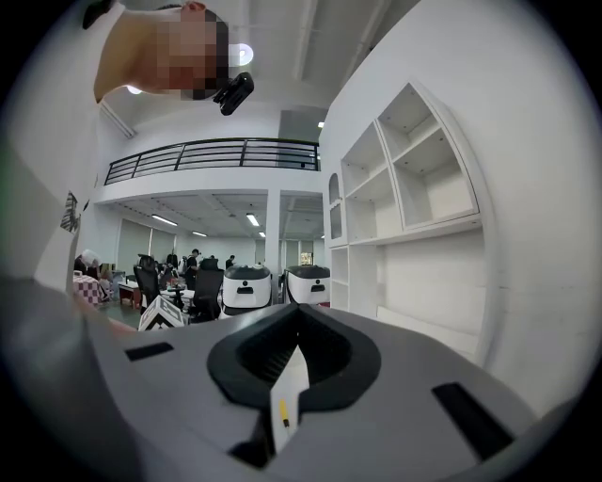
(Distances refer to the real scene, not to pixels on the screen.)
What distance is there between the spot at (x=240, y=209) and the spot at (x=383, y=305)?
3771 mm.

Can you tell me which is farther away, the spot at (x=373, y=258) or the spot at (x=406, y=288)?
The spot at (x=373, y=258).

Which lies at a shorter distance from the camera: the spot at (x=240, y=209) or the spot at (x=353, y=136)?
The spot at (x=353, y=136).

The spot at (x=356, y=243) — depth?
796 mm.

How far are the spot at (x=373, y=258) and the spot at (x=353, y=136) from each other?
1299 mm.

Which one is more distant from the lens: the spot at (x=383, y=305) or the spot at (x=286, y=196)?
The spot at (x=286, y=196).

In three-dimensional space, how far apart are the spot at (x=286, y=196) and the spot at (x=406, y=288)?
2506 mm.

